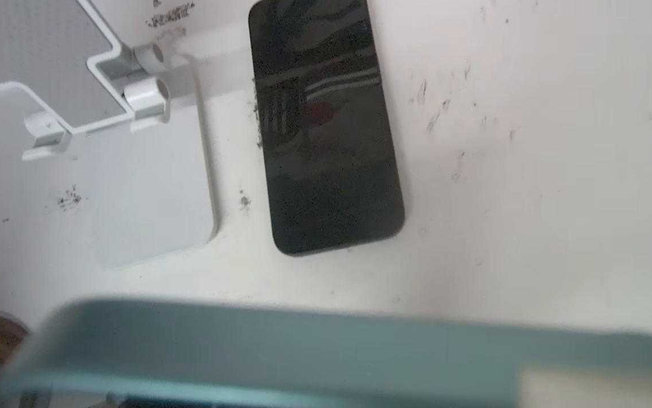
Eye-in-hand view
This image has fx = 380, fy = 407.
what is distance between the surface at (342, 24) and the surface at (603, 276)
I get 0.194 metres.
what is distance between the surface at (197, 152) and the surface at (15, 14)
I get 0.087 metres.
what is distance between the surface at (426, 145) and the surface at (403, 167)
I get 0.018 metres.
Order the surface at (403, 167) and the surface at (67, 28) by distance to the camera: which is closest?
Should be the surface at (67, 28).
